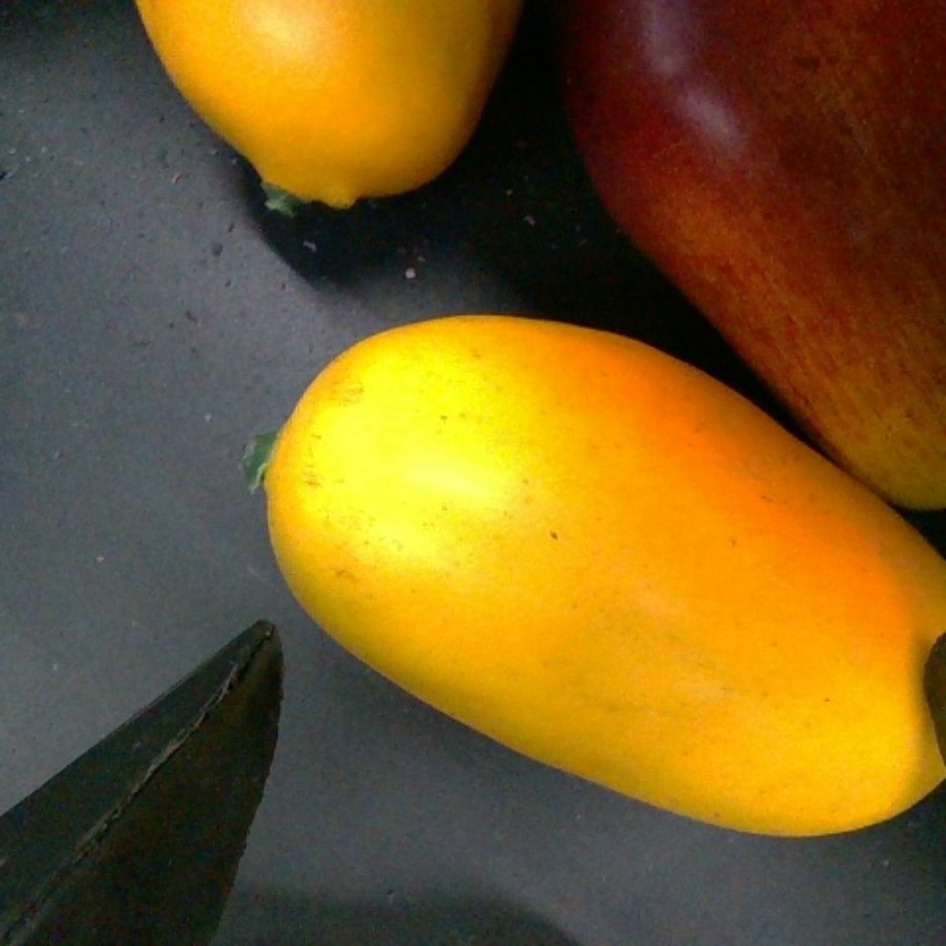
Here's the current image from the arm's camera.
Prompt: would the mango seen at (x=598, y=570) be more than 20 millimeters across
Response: yep

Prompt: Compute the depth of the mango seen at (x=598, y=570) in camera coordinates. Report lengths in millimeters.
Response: 91 millimeters

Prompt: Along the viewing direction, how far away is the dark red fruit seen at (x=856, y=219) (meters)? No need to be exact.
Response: 0.09 meters

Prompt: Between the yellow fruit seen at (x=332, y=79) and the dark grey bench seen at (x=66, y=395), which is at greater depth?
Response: the dark grey bench

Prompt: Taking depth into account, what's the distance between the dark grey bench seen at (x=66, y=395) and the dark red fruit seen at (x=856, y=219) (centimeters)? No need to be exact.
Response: 13 centimeters

